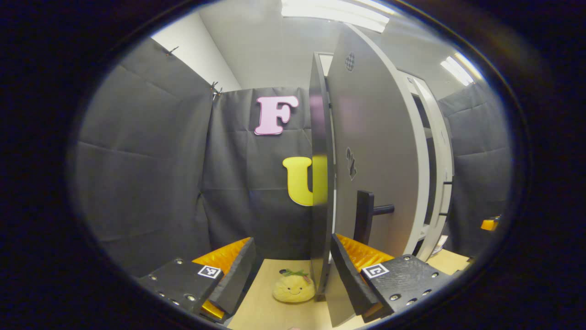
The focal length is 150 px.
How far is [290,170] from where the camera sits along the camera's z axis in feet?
3.182

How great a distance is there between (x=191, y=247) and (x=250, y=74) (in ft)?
10.238

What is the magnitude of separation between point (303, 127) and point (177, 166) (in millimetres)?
906

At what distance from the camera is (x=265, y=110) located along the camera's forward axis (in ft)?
3.418

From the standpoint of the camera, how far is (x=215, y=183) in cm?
92.4

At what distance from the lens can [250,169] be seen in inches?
38.15

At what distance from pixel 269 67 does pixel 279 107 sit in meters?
1.900

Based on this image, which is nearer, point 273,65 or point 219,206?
point 219,206

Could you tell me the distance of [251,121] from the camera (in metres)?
1.025

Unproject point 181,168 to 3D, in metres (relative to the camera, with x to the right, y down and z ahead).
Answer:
(-0.695, 0.020, 0.713)

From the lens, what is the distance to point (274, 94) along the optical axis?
1.068 metres

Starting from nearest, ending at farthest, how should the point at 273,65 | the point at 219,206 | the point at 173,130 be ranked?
the point at 173,130, the point at 219,206, the point at 273,65

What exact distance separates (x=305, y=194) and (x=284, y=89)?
38.12 inches

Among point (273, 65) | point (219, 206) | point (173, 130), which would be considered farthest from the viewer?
point (273, 65)

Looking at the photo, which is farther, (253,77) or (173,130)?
(253,77)

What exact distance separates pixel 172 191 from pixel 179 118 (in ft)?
1.713

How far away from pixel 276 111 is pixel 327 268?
1116 millimetres

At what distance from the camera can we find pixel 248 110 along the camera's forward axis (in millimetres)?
1038

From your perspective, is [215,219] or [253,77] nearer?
[215,219]

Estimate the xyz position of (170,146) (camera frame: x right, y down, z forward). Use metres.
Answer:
(-0.724, -0.129, 0.635)

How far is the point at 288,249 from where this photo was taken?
3.020ft

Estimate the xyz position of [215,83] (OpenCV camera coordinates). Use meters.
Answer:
(-0.770, -0.933, 1.074)

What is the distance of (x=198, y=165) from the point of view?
2.905 feet
